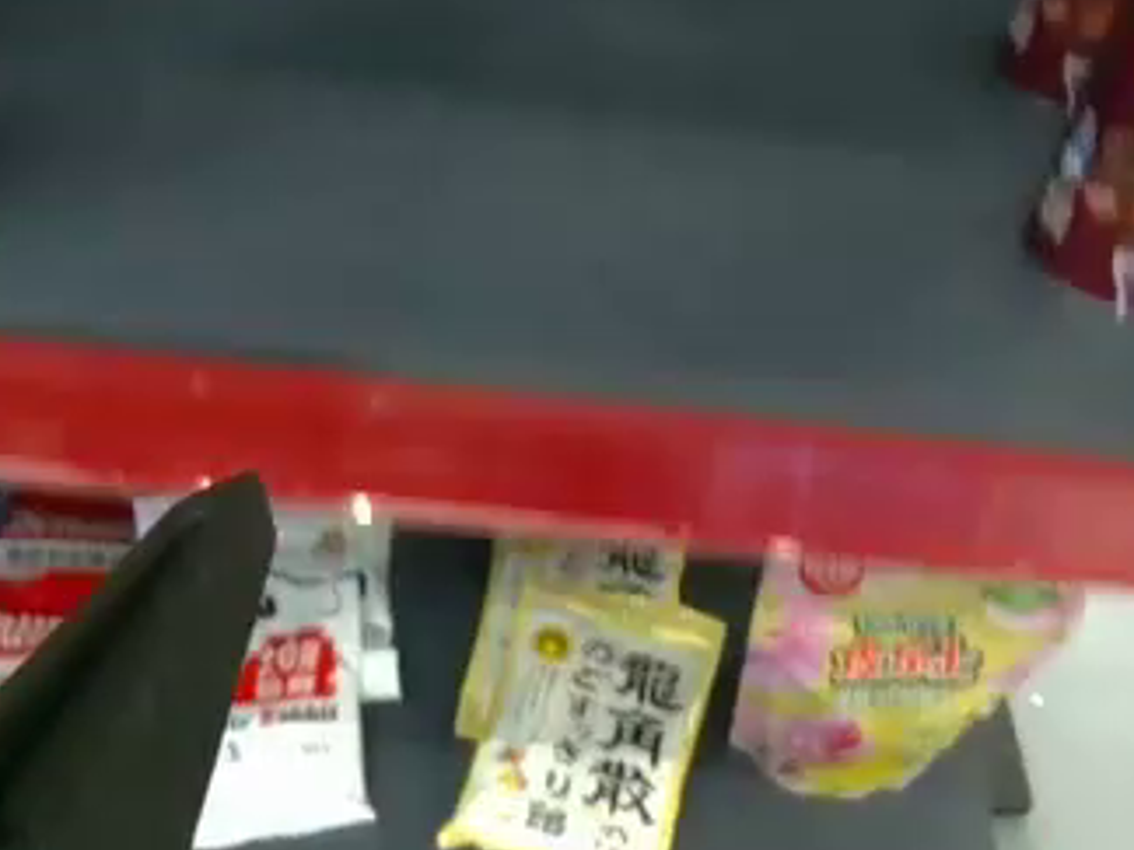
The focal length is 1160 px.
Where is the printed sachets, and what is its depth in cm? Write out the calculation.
Pixel: (593, 711)
Endpoints: (496, 708), (688, 761)
Apparent span = √((688 - 496)² + (761 - 708)²) = 199 px
Real span ≈ 12.2 cm
Distance from the camera = focal length · real span / apparent span = 1160 · 12.2 / 199 = 71.1 cm
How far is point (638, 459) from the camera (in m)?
0.320
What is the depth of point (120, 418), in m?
0.312
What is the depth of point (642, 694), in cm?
72.8
